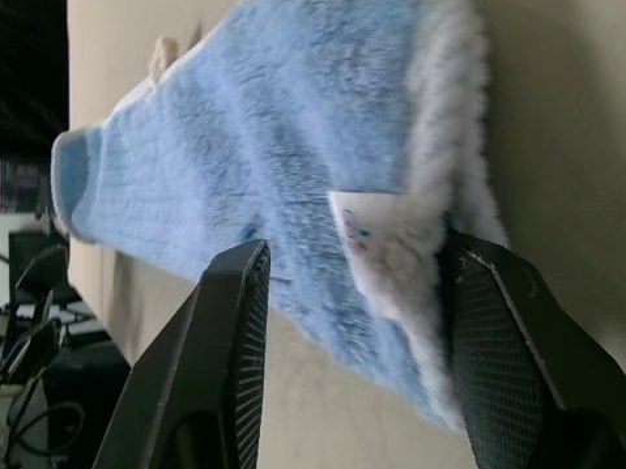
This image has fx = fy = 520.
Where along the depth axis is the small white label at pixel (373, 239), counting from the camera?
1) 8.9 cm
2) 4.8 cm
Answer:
1)
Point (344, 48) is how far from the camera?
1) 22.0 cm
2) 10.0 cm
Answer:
2)
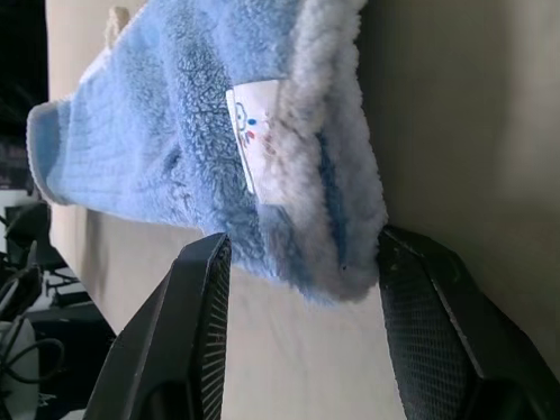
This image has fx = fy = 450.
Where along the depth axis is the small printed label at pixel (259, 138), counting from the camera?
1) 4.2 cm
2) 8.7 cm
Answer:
2)
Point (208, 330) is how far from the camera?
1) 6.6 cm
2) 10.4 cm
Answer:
1)
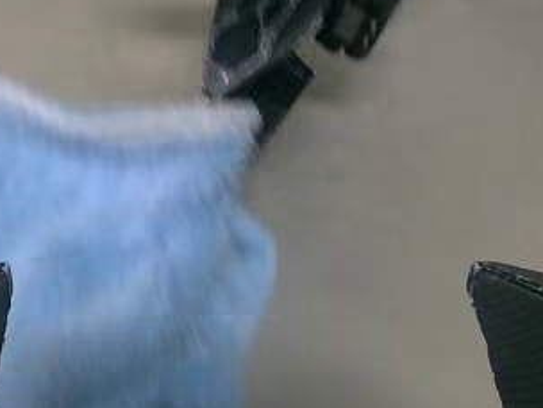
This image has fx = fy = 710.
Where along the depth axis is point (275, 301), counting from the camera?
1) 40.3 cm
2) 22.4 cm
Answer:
2)
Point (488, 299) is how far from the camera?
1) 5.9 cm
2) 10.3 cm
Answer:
2)
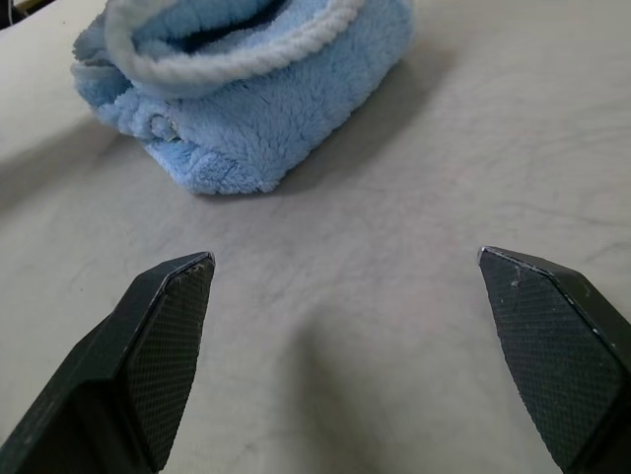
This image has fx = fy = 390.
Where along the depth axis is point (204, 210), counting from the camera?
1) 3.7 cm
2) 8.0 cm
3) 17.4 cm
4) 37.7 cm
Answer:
3)
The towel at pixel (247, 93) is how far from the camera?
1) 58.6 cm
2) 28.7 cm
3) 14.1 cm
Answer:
3)
